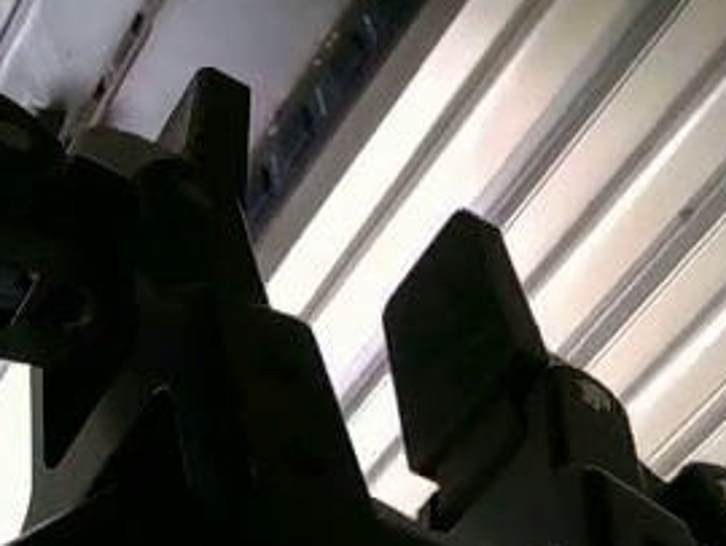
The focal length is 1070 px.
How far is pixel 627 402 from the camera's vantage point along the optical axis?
26.2cm

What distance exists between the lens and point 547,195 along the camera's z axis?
0.758ft

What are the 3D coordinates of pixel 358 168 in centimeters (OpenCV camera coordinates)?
(-0.1, -2.2, 22.3)

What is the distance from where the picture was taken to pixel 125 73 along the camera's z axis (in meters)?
0.20

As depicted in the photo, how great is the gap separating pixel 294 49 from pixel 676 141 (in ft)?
0.27

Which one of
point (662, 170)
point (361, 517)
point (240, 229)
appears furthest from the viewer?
point (662, 170)

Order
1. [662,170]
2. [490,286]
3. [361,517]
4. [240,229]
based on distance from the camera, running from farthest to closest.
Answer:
1. [662,170]
2. [490,286]
3. [240,229]
4. [361,517]

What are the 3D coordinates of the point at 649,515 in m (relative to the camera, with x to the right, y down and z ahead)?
(0.026, 0.022, 0.100)

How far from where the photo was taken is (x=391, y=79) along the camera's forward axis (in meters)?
0.21

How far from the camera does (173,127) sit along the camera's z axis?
5.54 inches

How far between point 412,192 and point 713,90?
0.07 meters

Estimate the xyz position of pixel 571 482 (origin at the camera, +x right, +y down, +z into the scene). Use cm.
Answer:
(1.9, 2.0, 10.2)

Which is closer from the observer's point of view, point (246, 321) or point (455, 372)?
point (246, 321)

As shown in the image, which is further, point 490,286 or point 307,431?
point 490,286

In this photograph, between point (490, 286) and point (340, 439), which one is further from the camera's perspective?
point (490, 286)

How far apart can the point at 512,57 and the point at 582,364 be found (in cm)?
8.0

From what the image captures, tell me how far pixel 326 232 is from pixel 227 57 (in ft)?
0.15

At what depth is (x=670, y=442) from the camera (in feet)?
0.89

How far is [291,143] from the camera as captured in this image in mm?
205

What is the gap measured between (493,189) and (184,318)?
0.472 ft

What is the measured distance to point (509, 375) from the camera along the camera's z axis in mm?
126

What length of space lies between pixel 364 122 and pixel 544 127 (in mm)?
38

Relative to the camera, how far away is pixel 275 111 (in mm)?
211
